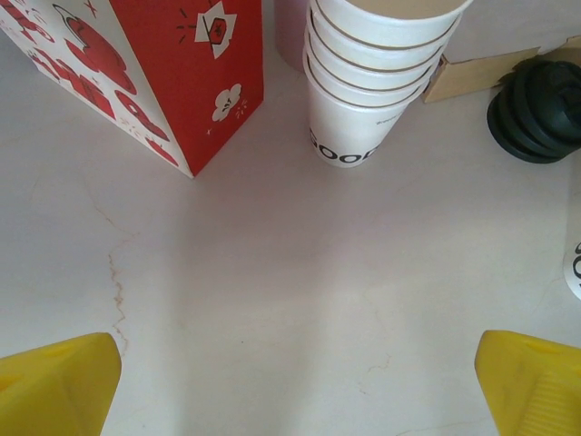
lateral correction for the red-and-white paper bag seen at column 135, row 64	left
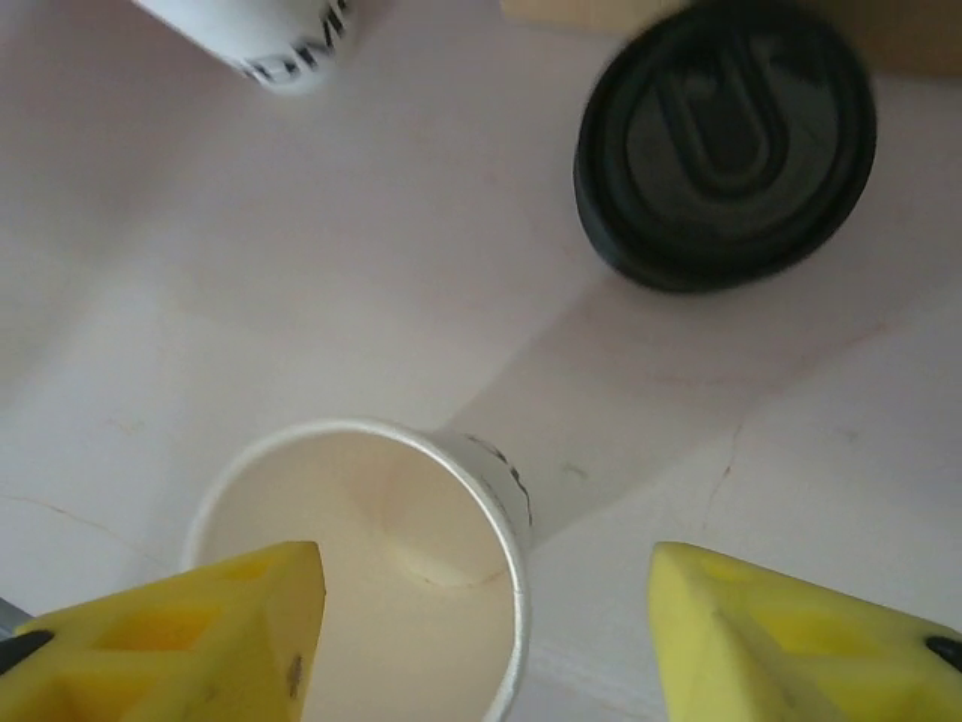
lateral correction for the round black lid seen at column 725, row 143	right
